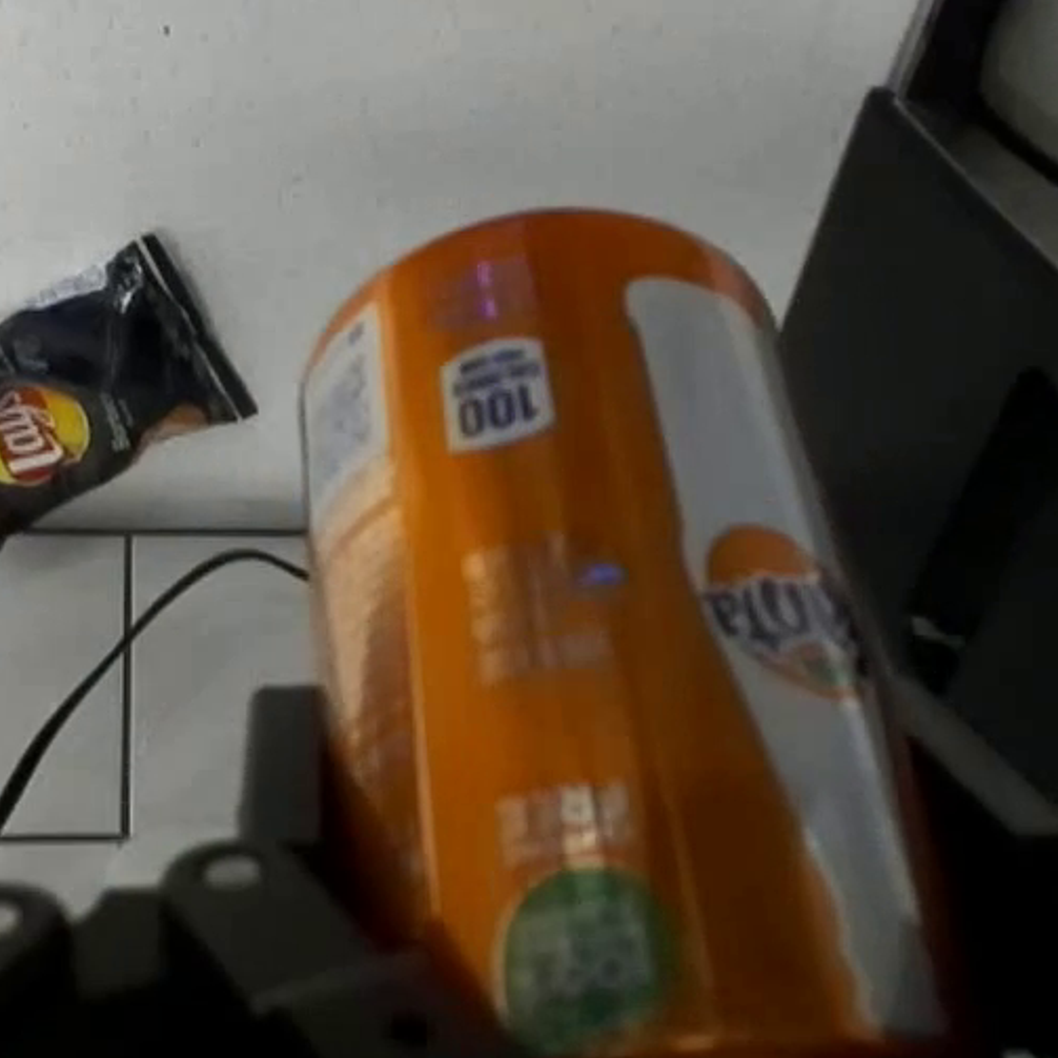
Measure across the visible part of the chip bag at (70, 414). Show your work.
True size ~ 9.3 cm
Edges: (15, 309), (106, 482)
Size in the image = sqrt((106 - 15)**2 + (482 - 309)**2) = 195 px
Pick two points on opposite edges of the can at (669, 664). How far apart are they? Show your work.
True size ~ 4.8 cm
Edges: (335, 740), (850, 624)
Size in the image = sqrt((850 - 335)**2 + (740 - 624)**2) = 528 px
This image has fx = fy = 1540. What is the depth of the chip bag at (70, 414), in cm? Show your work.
Distance = focal length * true size / size in the image = 1540 * 9.3 / 195 = 73.4 cm
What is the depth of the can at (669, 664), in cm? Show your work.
Distance = focal length * true size / size in the image = 1540 * 4.8 / 528 = 14.0 cm
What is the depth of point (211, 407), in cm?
75.7
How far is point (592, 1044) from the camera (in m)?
0.115
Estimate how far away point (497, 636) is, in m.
0.137
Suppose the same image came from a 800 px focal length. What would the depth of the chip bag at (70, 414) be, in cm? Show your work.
Distance = focal length * true size / size in the image = 800 * 9.3 / 195 = 38.2 cm
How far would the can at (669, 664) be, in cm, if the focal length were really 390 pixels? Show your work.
Distance = focal length * true size / size in the image = 390 * 4.8 / 528 = 3.5 cm
